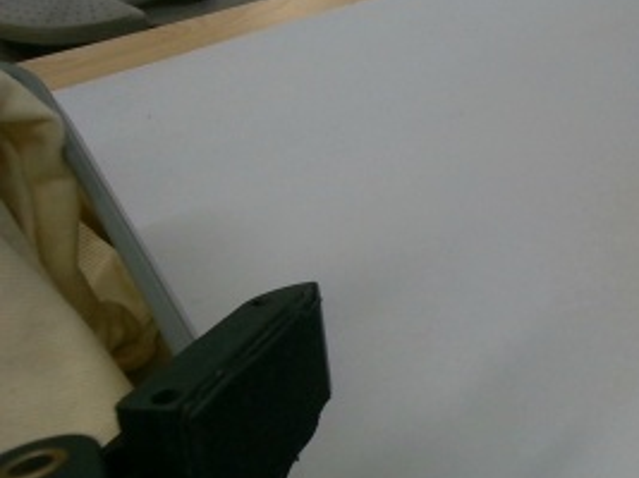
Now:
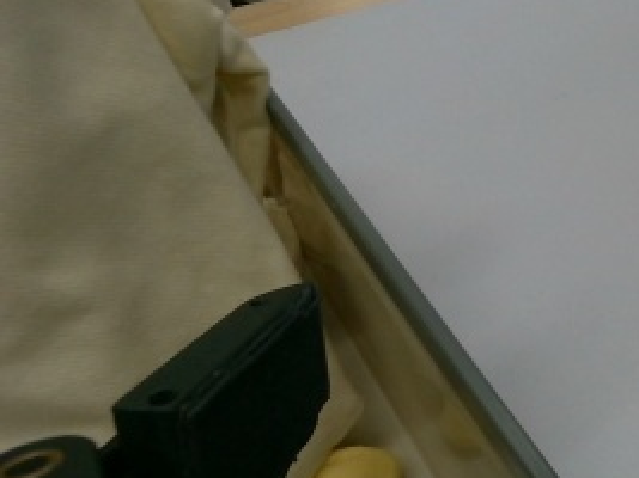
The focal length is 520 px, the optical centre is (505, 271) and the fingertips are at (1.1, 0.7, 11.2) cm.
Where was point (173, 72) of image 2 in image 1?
out of view
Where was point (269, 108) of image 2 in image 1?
[66, 156]
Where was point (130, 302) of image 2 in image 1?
out of view
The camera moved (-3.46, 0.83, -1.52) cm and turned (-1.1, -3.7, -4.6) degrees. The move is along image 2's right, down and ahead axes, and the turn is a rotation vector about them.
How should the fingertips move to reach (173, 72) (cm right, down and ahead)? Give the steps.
Same point in image 1: out of view, so can't triangulate
Depth by eye ≈ 12.3 cm
Right of the camera = (x − centre x) × depth ÷ focal length = (173 − 505) × 12.3 ÷ 520 = -7.9 cm
Down from the camera = (y − centre y) × depth ÷ focal length = (72 − 271) × 12.3 ÷ 520 = -4.7 cm
From the fingertips = (right, down, depth) − fingertips = (-7.9, -4.7, 12.3) − (1.1, 0.7, 11.2) = (-9.0, -5.4, 1.1) cm
Between the fingers? no
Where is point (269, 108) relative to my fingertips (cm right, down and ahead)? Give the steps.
Same point in image 1: (66, 156)
Lens distortion: small
Without the rotation = (66, 156) rotated by (1.1, 3.7, 4.6) degrees = (129, 119)
Parallax in x = 129 − 269 = -140 px
Pixels from centre = 129 − 505 = -376 px
Depth = (focal length × move right − pixels from centre × move ahead) ÷ parallax = (520 × (-3.46) − (-376) × (-1.52)) ÷ (-140) = (-1799.2 − 571.52) ÷ (-140) = -2370.72 ÷ (-140) = 16.9 cm
Right of the camera = (x − centre x) × depth ÷ focal length = (269 − 505) × 16.9 ÷ 520 = -7.7 cm
Down from the camera = (y − centre y) × depth ÷ focal length = (108 − 271) × 16.9 ÷ 520 = -5.3 cm
From the fingertips = (right, down, depth) − fingertips = (-7.7, -5.3, 16.9) − (1.1, 0.7, 11.2) = (-8.8, -6.0, 5.7) cm
Between the fingers? no
